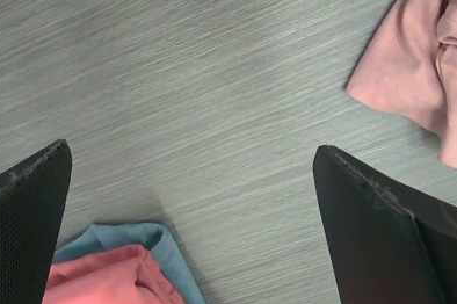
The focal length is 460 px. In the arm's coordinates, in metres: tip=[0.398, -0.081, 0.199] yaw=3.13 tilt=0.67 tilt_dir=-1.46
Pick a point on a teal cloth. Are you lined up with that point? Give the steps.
Teal cloth: at (98, 238)
Going straight down, the gripper lands at: (223, 66)
Error right in the picture ≈ -0.097 m
Error up in the picture ≈ -0.137 m
Picture right, in the arm's axes = (cos(yaw), sin(yaw)) = (cos(3.13), sin(3.13)) = (-1.000, 0.012)
Picture up, in the arm's axes = (-sin(yaw), cos(yaw)) = (-0.012, -1.000)
Move = error right · picture right + error up · picture up = -0.097 · (-1.000, 0.012) + (-0.137) · (-0.012, -1.000) = (0.099, 0.136) m
Goal = tip + move = (0.398, -0.081) + (0.099, 0.136) = (0.497, 0.055) m
Length of the move = √(0.099² + 0.136²) = 0.168 m
Lined up (within 0.02 m)? 0.168 ≥ 0.02, so no
